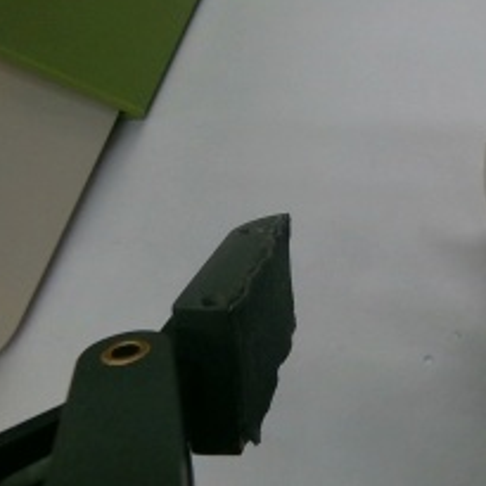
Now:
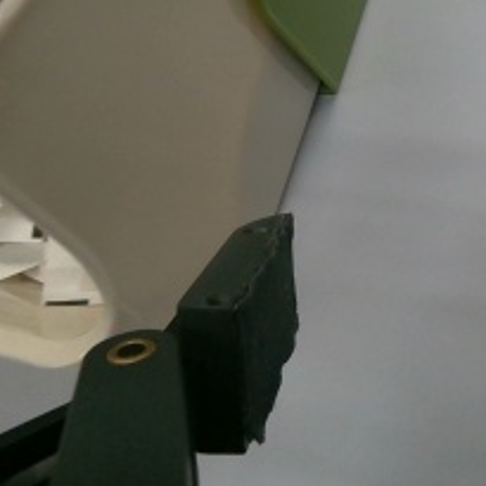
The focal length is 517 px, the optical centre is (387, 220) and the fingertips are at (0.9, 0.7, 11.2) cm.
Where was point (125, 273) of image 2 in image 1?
out of view
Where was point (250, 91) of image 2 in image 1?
out of view
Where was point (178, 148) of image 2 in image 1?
out of view
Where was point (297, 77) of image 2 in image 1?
[80, 100]
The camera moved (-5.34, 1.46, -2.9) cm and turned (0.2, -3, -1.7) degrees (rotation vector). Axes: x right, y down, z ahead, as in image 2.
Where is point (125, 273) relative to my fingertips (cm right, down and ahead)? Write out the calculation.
In image 1: out of view, so can't triangulate
Estimated depth ≈ 11.1 cm
Right of the camera = (x - centre x) × depth / focal length = (125 - 387) × 11.1 / 517 = -5.6 cm
Down from the camera = (y - centre y) × depth / focal length = (273 - 220) × 11.1 / 517 = 1.1 cm
From the fingertips = (right, down, depth) - fingertips = (-5.6, 1.1, 11.1) - (0.9, 0.7, 11.2) = (-6.5, 0.4, -0.1) cm
Is that point where the fingertips would close? no
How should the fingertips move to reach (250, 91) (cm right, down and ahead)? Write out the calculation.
In image 1: out of view, so can't triangulate
Estimated depth ≈ 15.4 cm
Right of the camera = (x - centre x) × depth / focal length = (250 - 387) × 15.4 / 517 = -4.1 cm
Down from the camera = (y - centre y) × depth / focal length = (91 - 220) × 15.4 / 517 = -3.8 cm
From the fingertips = (right, down, depth) - fingertips = (-4.1, -3.8, 15.4) - (0.9, 0.7, 11.2) = (-5.0, -4.5, 4.2) cm
Is that point where the fingertips would close? no
